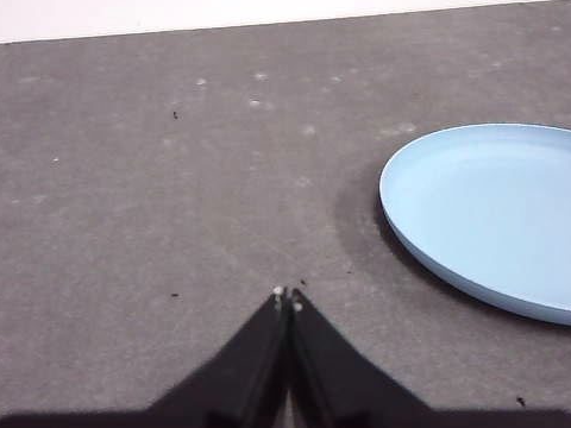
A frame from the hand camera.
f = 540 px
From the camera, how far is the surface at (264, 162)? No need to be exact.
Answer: 432 mm
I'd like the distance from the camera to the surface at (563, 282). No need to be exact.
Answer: 302 mm
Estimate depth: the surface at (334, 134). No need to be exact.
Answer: 469 mm
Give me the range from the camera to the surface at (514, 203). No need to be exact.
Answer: 364 mm
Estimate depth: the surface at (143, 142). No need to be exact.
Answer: 464 mm
